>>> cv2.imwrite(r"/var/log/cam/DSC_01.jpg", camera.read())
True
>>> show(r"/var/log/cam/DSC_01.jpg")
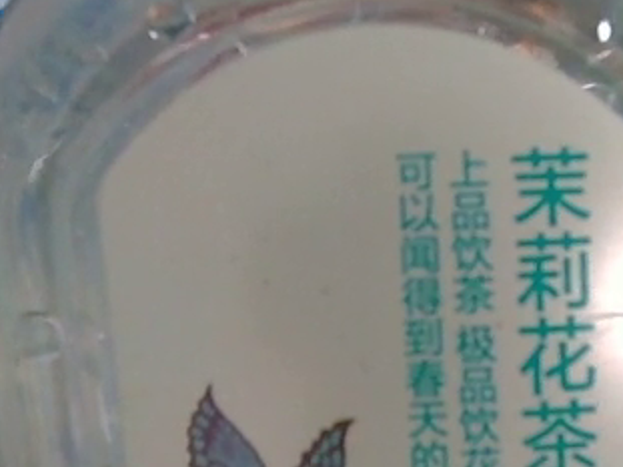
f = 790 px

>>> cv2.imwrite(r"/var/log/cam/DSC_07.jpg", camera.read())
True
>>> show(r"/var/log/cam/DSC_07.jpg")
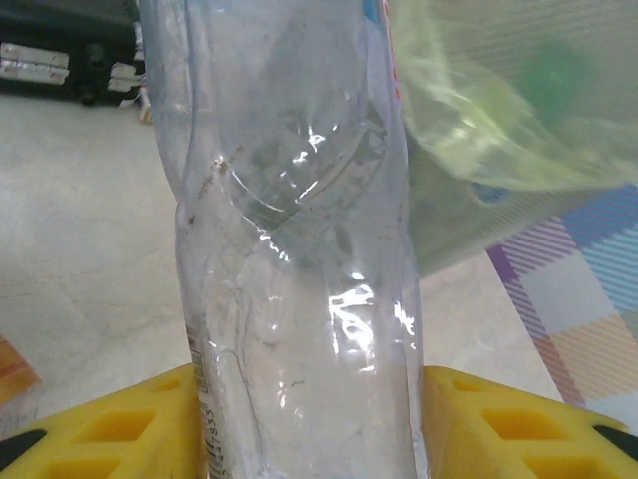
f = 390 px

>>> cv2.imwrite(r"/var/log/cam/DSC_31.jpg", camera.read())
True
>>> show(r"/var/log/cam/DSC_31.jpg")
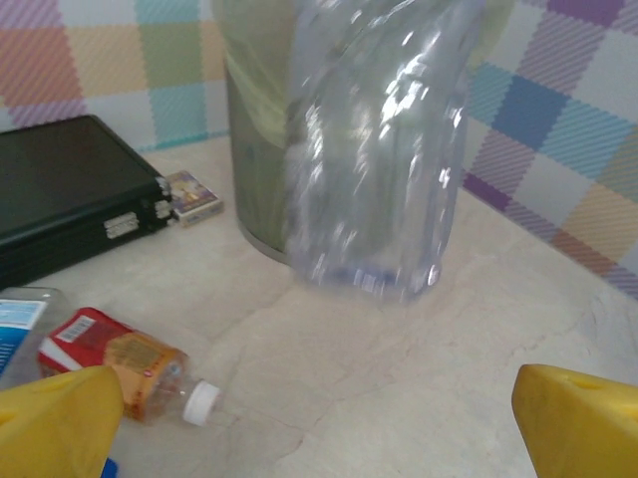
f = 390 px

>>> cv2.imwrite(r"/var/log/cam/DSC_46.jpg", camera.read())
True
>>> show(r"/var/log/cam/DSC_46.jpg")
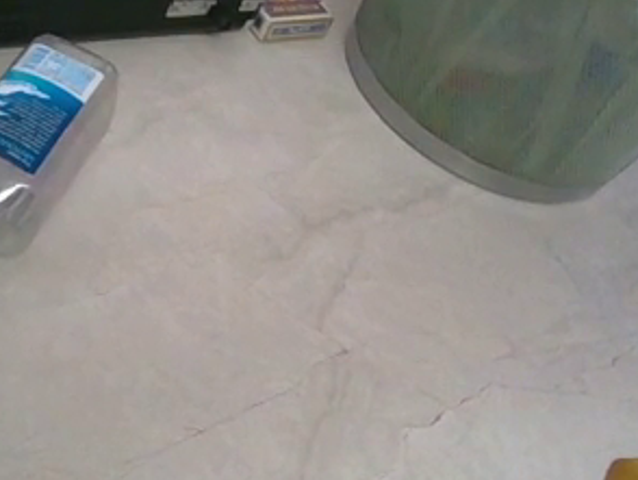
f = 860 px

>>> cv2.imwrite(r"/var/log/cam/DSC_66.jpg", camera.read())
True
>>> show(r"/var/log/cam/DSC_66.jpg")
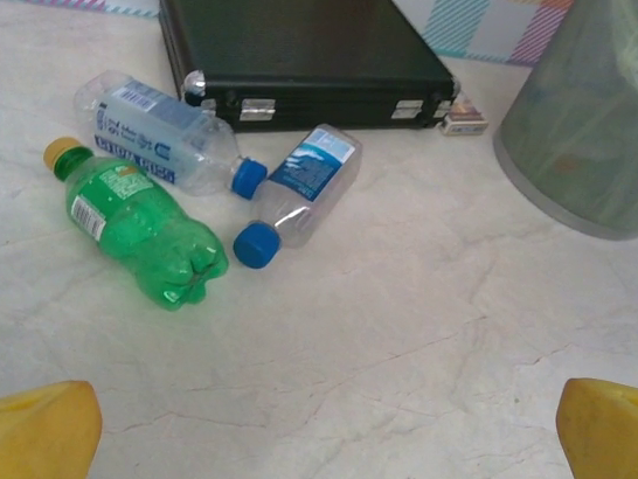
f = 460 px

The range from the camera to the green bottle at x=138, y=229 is 30 cm.
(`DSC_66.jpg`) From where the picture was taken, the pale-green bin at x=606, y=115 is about 41 cm away.
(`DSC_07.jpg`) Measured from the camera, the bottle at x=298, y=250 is 7 cm away.
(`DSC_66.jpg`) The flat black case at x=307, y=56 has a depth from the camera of 46 cm.
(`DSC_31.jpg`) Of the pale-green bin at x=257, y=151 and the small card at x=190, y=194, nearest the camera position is the pale-green bin.
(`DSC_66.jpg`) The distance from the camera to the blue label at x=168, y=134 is 36 cm.
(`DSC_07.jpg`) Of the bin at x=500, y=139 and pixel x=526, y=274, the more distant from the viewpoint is pixel x=526, y=274.
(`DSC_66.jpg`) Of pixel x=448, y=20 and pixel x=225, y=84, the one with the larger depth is pixel x=448, y=20.
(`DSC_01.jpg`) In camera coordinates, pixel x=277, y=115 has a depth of 5 cm.
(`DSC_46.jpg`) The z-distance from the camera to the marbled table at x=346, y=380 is 43 cm.
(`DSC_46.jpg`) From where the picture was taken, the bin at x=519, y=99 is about 53 cm away.
